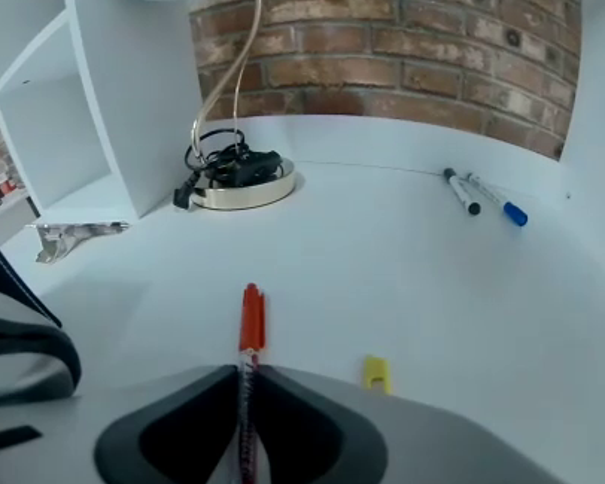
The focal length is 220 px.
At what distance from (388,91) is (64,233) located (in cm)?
54.9

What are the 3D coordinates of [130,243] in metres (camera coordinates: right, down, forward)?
(-0.179, -0.001, 0.192)

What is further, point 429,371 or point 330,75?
point 330,75

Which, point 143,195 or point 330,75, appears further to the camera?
point 330,75

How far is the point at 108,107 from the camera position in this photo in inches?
6.36

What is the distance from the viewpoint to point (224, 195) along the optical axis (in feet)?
0.780

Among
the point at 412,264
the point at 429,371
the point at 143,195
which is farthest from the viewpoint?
the point at 143,195

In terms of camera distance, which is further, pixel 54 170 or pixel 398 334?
pixel 54 170

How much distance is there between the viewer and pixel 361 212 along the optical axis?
9.91 inches

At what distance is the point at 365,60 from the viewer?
349 mm

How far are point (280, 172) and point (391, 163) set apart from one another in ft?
0.717

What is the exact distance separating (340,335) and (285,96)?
436 mm

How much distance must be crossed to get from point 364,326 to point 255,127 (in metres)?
0.367

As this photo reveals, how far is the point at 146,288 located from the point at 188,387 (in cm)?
11.5

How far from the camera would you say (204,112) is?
0.672 feet

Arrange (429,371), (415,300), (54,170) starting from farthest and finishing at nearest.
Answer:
(54,170), (415,300), (429,371)

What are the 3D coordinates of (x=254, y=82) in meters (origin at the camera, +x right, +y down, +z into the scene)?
(-0.081, -0.315, 0.388)

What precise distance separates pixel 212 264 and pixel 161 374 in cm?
9.6

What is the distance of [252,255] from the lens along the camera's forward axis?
18.5cm

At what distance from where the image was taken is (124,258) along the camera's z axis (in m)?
0.173

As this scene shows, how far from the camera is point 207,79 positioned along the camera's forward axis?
1.261 ft

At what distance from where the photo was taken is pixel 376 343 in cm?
12.7

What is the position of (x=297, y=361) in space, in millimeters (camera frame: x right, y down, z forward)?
(-1, 65, 115)
